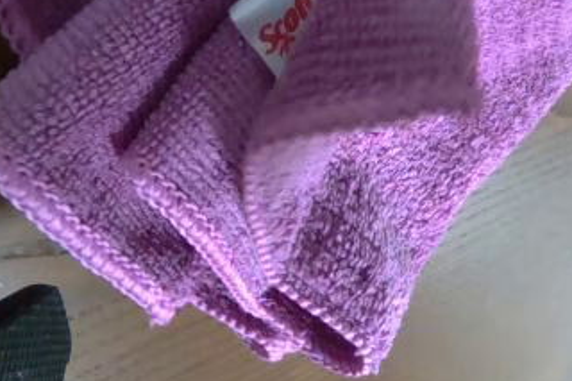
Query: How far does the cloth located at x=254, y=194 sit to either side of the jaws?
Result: Estimate: 1.2 centimetres to the left.
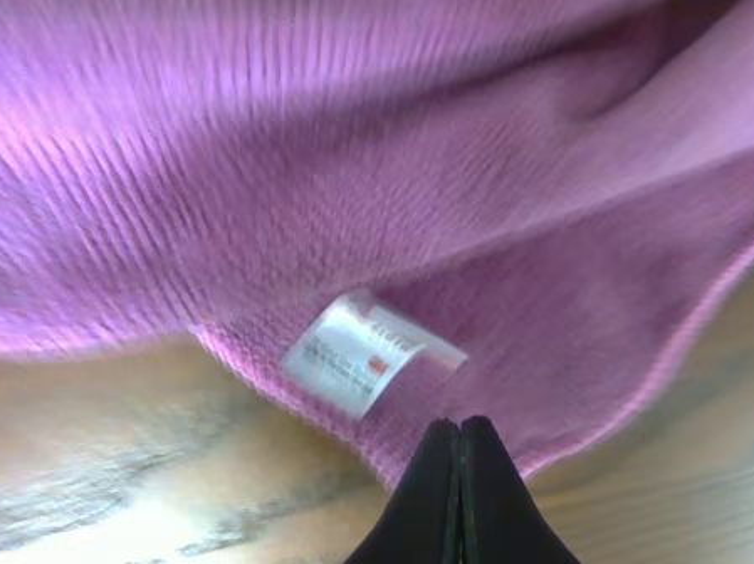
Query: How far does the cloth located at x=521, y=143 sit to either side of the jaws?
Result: Estimate: 1.4 centimetres to the right.
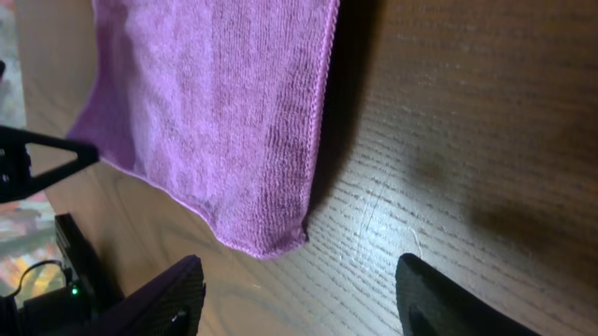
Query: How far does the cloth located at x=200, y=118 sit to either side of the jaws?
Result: Estimate: 6.6 centimetres to the left.
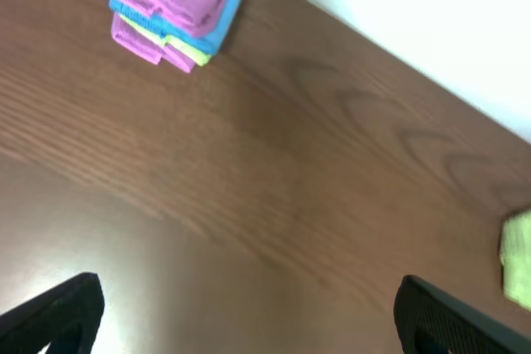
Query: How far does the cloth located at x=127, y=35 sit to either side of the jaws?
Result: Estimate: 13.7 centimetres to the left.
